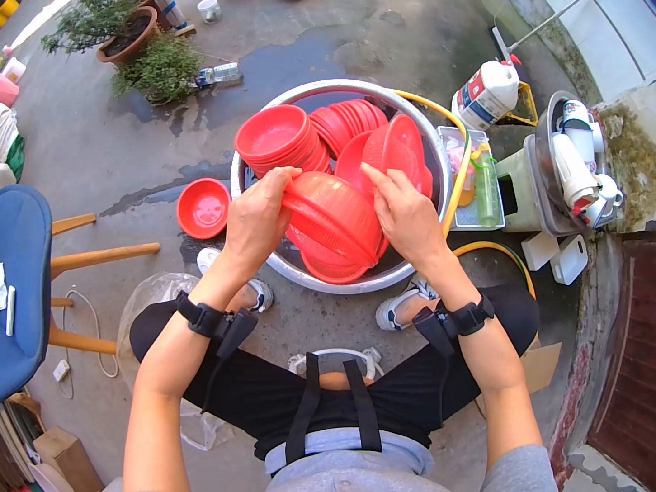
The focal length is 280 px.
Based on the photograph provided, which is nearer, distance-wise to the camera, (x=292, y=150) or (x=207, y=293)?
(x=207, y=293)

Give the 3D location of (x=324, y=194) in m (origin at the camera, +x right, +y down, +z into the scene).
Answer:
(-0.004, -0.060, 0.319)

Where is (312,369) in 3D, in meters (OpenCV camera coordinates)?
(-0.032, 0.267, 0.560)

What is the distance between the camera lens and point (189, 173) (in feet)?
2.547

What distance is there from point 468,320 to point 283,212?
25.8 centimetres

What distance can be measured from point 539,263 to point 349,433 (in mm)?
851

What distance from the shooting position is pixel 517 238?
78.7 cm

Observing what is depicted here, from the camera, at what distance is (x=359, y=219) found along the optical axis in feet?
1.064

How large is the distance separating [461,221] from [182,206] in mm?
813

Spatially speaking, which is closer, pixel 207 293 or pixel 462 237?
pixel 207 293

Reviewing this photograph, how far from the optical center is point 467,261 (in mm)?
803

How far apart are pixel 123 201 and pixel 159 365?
783mm

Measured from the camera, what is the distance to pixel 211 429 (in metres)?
0.720

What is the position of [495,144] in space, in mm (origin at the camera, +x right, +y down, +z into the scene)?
(609, -370, 825)

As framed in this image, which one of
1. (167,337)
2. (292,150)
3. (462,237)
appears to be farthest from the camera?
(462,237)

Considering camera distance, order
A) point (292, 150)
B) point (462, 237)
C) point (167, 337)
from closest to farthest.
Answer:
point (167, 337) < point (292, 150) < point (462, 237)

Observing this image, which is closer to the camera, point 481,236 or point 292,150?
point 292,150

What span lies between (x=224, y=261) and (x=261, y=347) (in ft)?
1.769

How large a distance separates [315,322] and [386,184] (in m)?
0.558

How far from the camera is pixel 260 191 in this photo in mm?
303

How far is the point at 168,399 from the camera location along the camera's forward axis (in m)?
0.255

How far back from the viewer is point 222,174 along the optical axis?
76.6 centimetres

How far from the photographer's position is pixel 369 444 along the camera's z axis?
353 millimetres
